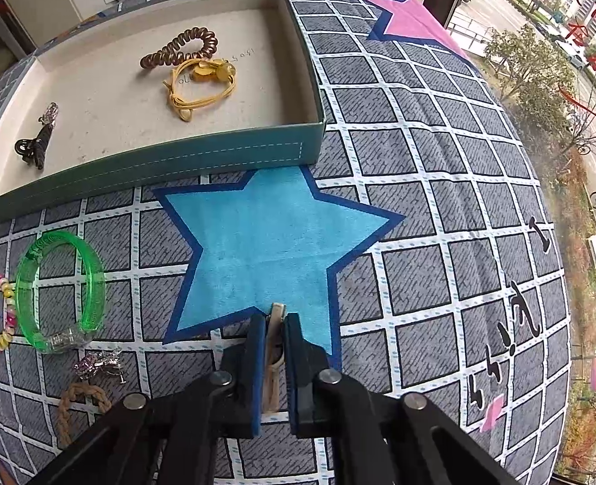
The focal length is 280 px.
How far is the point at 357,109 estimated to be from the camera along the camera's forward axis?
0.557ft

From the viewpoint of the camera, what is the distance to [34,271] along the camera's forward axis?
122 millimetres

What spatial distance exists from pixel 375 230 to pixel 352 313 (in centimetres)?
4.5

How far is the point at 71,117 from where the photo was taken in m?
0.156

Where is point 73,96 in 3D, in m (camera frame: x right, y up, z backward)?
(-0.197, 0.136, -0.164)

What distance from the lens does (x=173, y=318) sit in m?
0.126

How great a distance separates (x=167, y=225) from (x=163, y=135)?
0.061m

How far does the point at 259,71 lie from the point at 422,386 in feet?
0.728

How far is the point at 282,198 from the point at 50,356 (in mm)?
174

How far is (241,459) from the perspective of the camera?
10.7 cm

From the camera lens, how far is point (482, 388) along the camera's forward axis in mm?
123

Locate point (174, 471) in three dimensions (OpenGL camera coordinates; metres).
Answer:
(-0.024, -0.048, -0.039)

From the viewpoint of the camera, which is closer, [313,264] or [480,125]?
[313,264]

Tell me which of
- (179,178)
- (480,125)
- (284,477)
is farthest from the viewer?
(480,125)

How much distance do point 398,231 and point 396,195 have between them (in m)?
0.022

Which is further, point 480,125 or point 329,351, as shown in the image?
point 480,125

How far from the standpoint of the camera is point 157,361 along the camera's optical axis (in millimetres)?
118

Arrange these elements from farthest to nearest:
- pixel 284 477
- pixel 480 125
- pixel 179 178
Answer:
pixel 480 125, pixel 179 178, pixel 284 477

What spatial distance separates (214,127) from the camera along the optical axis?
0.155 meters

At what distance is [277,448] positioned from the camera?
11.0 cm

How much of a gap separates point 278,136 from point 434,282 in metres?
0.110

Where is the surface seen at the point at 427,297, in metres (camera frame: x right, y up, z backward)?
(0.070, -0.029, -0.136)

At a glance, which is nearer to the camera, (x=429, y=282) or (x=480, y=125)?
(x=429, y=282)
